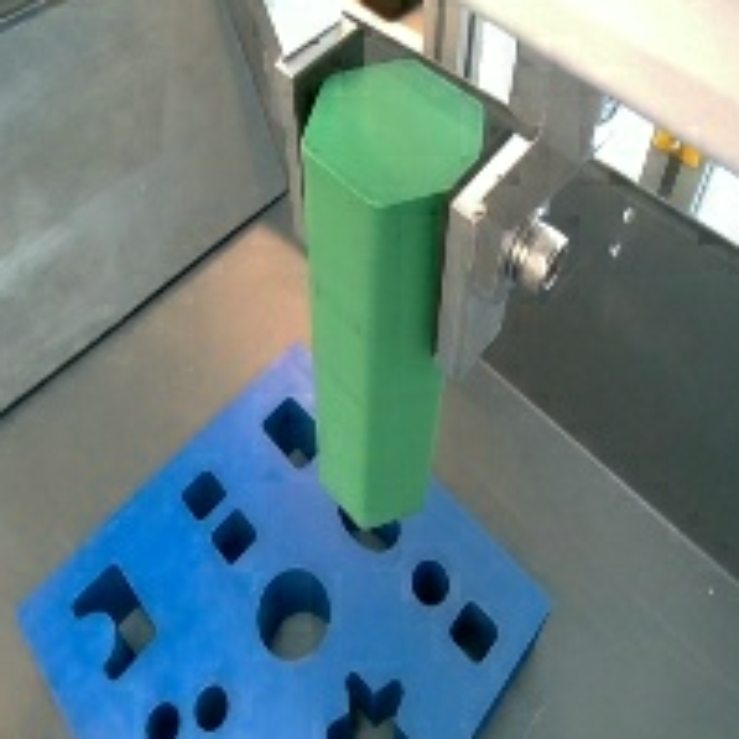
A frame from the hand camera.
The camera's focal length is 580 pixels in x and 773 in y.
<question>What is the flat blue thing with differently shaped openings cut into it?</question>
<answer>It is a board with shaped holes, like the base of a peg-insertion or shape-sorting task.</answer>
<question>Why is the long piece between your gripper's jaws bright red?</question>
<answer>The long piece between the jaws is actually green, not red.</answer>
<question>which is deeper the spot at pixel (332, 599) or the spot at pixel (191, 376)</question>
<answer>the spot at pixel (191, 376)</answer>
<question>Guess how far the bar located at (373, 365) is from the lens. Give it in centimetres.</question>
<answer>13.2 cm</answer>
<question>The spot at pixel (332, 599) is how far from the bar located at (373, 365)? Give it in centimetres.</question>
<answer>23.6 cm</answer>
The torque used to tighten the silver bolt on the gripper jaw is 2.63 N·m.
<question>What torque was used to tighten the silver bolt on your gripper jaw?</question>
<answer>2.63 N·m</answer>
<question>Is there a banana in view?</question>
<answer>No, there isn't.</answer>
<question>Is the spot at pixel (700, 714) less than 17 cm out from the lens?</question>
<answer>no</answer>
